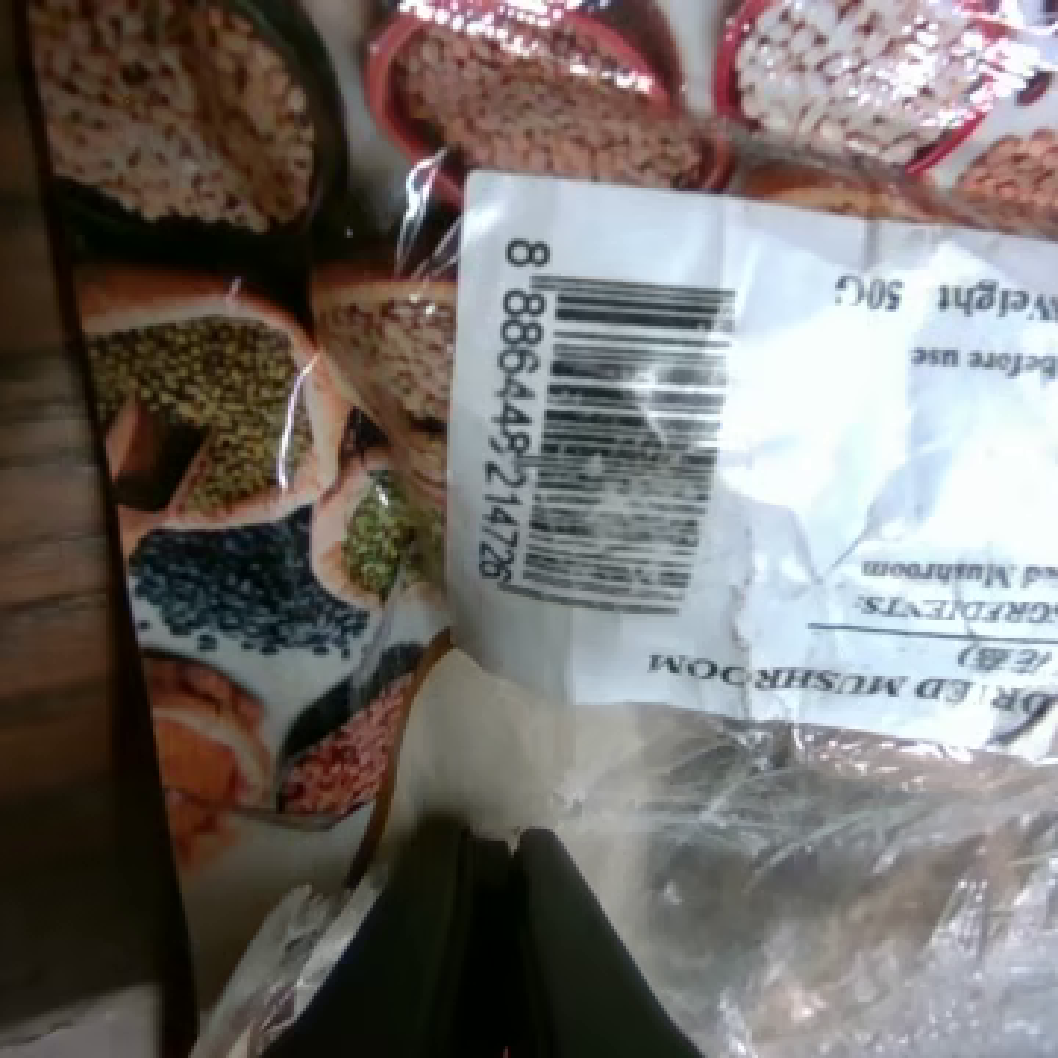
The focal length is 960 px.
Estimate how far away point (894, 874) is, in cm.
11.3
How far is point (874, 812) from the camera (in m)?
0.11
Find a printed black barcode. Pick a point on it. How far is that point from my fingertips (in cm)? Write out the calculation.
Where the fingertips would meet: pixel (475, 869), depth ~ 9.5 cm
Printed black barcode: pixel (621, 465), depth ~ 8.5 cm
Forward = object depth - fingertip depth = 8.5 - 9.5 = -1.0 cm
Right of the fingertips ~ 1.3 cm
Down from the fingertips ~ -4.0 cm
Distance = sqrt(forward**2 + right**2 + down**2) = sqrt((-1.0)**2 + 1.3**2 + (-4.0)**2) = 4.3 cm
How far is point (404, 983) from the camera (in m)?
0.06
